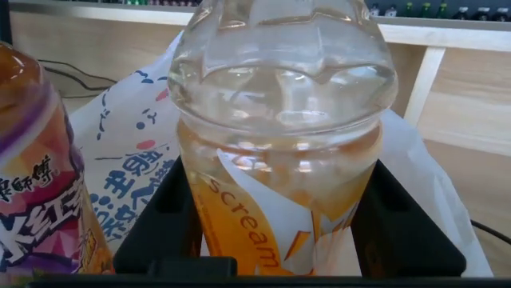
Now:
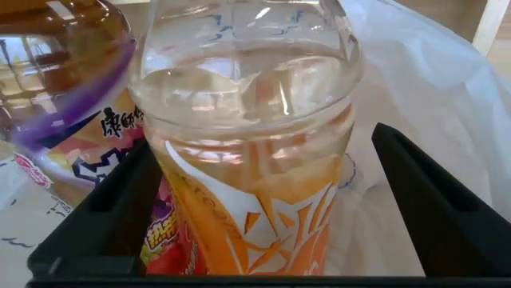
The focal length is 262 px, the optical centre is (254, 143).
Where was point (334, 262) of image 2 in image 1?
out of view
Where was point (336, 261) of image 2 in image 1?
out of view
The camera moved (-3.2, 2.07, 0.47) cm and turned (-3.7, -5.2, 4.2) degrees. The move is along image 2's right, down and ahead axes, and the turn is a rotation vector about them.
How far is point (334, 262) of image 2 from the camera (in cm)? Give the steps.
In image 1: out of view, so can't triangulate
Estimated depth ≈ 17.2 cm
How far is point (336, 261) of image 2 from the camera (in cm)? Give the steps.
In image 1: out of view, so can't triangulate
Estimated depth ≈ 17.2 cm
